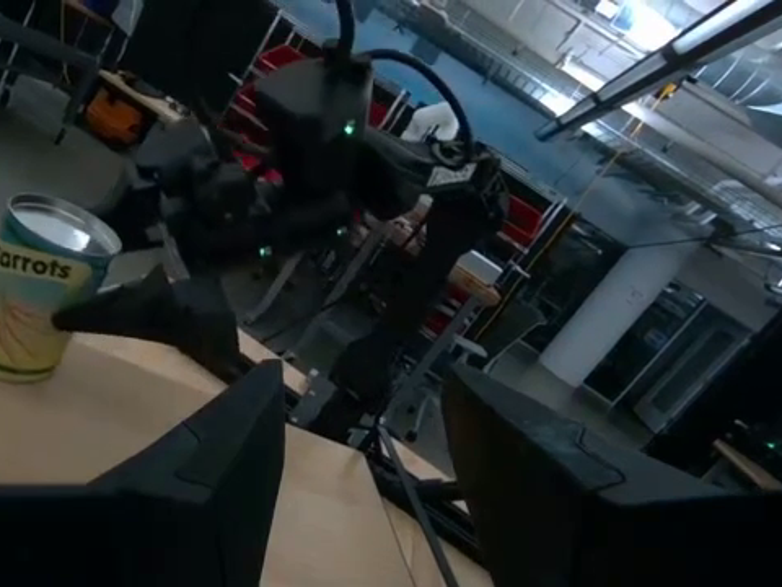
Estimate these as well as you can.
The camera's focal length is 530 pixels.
how far forward along the gripper's pointing direction is the single can relative to the finger tips
Measure in centimetres. No need to be exact.
19
How far left or right should I steer the arm to line up with the single can? Measure in centimetres. No need to be exact. Count right as positive.
-19
